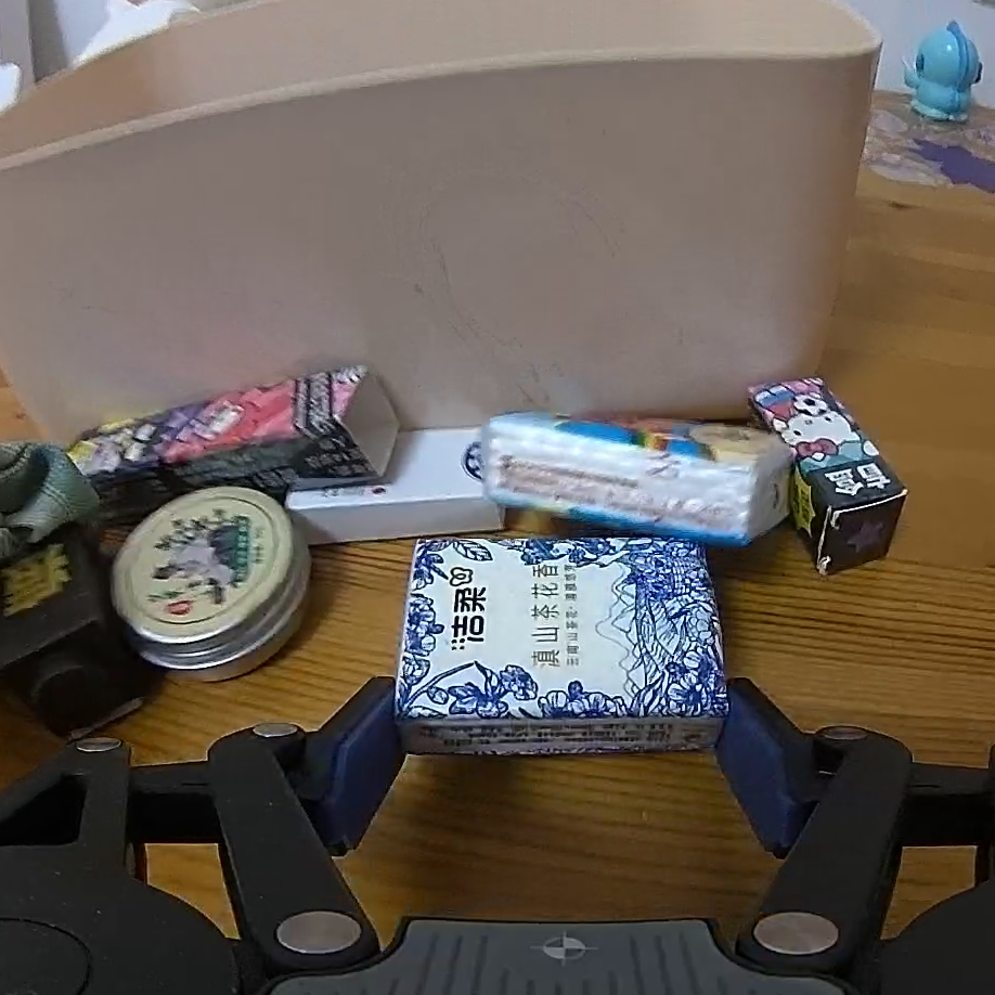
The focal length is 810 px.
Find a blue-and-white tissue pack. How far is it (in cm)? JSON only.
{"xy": [528, 642], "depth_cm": 13.6}
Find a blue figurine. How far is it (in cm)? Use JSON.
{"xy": [944, 69], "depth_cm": 43.4}
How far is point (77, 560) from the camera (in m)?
0.177
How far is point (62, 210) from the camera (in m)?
0.165
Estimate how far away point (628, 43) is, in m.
0.310
